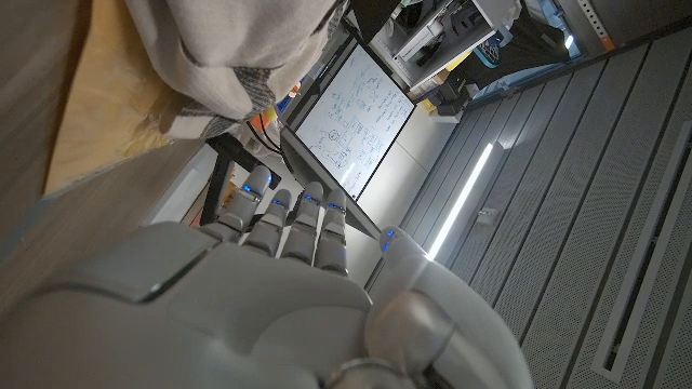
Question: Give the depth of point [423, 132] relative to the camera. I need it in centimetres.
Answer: From the lens, point [423, 132] is about 257 cm away.

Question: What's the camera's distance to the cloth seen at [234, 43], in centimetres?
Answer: From the look of it, the cloth seen at [234, 43] is 20 cm from the camera.

